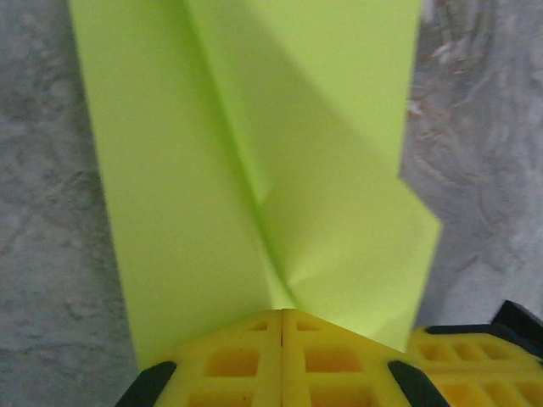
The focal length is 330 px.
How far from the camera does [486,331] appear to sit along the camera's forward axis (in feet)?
0.456

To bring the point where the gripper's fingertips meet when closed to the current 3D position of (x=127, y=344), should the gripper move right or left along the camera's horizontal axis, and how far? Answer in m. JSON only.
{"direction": "left", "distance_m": 0.035}

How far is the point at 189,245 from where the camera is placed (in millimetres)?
72

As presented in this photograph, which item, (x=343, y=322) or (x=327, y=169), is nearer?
(x=327, y=169)

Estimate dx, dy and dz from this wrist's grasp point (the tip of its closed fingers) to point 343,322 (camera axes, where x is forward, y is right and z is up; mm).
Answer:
(25, 23, -7)

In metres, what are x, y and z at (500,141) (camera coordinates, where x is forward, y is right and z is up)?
(0.166, 0.113, 0.032)

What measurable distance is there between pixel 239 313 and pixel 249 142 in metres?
0.043

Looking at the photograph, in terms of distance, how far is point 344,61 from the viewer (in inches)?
3.47

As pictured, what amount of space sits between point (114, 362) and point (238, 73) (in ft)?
0.231

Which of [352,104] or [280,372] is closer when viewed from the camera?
[280,372]

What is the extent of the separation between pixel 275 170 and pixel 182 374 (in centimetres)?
4.8

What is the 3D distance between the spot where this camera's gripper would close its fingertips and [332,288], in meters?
0.024

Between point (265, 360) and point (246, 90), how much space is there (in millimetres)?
56

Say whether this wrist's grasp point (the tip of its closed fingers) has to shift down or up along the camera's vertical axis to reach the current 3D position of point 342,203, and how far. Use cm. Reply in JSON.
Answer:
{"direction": "up", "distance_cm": 3.5}

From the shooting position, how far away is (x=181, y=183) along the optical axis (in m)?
0.067

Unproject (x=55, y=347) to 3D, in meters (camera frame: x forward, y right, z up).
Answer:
(0.067, -0.045, -0.029)

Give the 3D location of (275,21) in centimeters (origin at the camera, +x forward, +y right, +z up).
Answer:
(7.2, 0.0, 4.0)

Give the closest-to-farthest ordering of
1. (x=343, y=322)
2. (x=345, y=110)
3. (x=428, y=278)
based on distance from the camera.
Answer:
(x=345, y=110), (x=343, y=322), (x=428, y=278)

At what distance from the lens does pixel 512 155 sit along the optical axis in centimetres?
18.1

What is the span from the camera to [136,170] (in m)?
0.063

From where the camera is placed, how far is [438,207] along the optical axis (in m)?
0.146

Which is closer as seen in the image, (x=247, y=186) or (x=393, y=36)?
(x=247, y=186)

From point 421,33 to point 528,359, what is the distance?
123 mm

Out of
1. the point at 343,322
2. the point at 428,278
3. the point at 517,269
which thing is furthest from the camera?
the point at 517,269

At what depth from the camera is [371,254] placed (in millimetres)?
119

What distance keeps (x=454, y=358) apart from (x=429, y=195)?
0.063 m

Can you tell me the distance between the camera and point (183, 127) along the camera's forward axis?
2.53 inches
